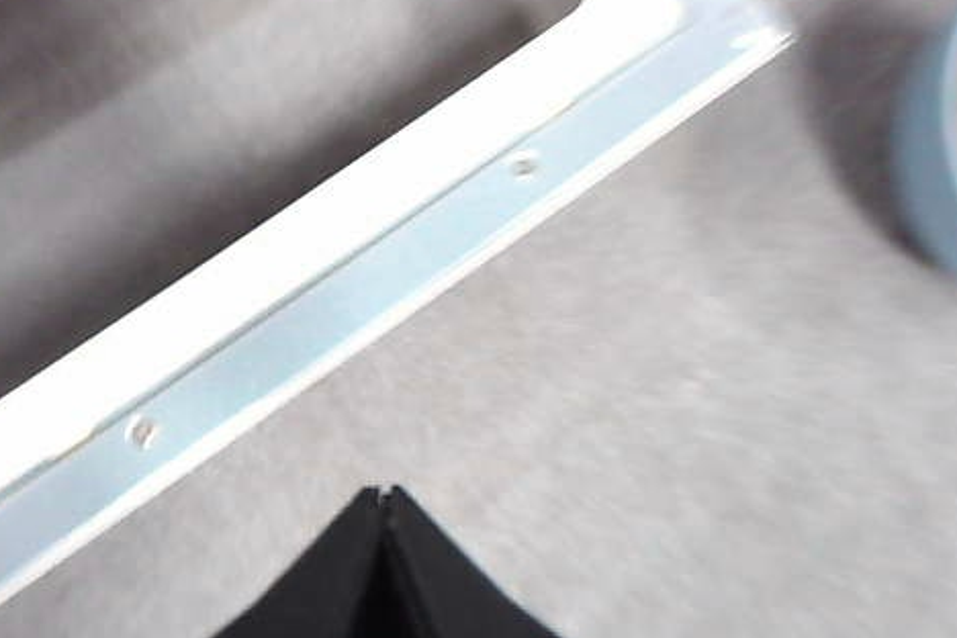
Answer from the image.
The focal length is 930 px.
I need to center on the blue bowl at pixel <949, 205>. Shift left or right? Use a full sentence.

Compared with the jaws, the blue bowl at pixel <949, 205> is off to the right.

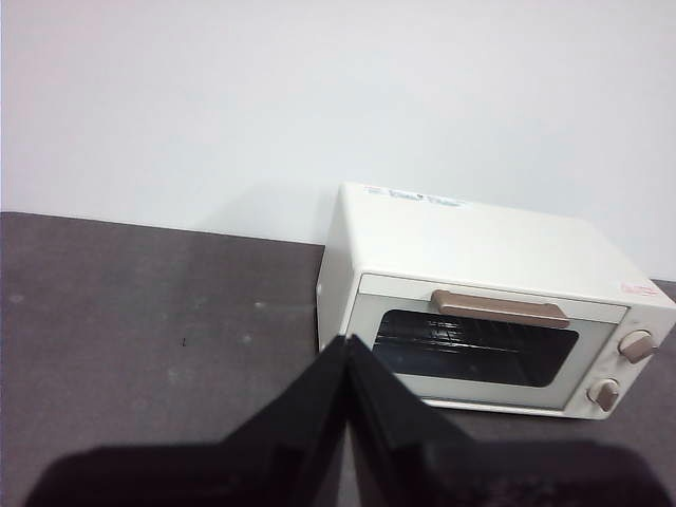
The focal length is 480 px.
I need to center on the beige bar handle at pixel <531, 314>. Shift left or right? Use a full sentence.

Compared with the jaws, the beige bar handle at pixel <531, 314> is off to the right.

